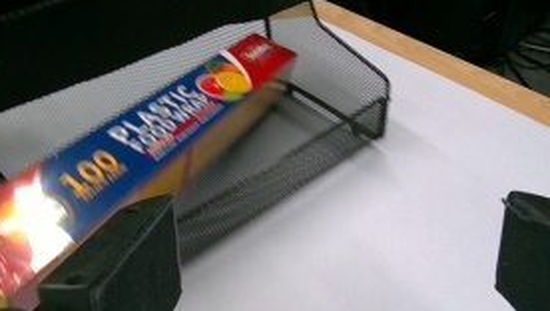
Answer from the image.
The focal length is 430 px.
Work out whether the basket near <319, 98> or point <447, 68> is the more distant one. Reply in plain English. In terms of distance to the camera, between the basket near <319, 98> and point <447, 68> the larger belongs to point <447, 68>.
How far off is point <463, 86> from whoever took this picture? (Unit: inches) Reply in plain English. Relative to the camera, point <463, 86> sits at a depth of 18.7 in.
Estimate how far from the lens point <154, 132> is. (Unit: inches) Reply in plain English. The camera is separated from point <154, 132> by 11.8 in.
Tell me the distance from the camera to point <481, 292>. (Unit: inches) Reply in plain English. The distance between the lens and point <481, 292> is 11.5 in.
Find the depth of point <501, 300>. (Unit: inches) Reply in plain English. In camera coordinates, point <501, 300> has a depth of 11.3 in.
